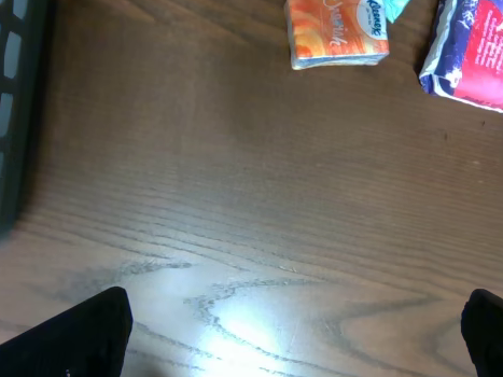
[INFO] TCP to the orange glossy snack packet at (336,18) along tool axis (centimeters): 21.3
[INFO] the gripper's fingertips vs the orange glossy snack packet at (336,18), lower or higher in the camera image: lower
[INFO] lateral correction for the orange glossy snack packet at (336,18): right
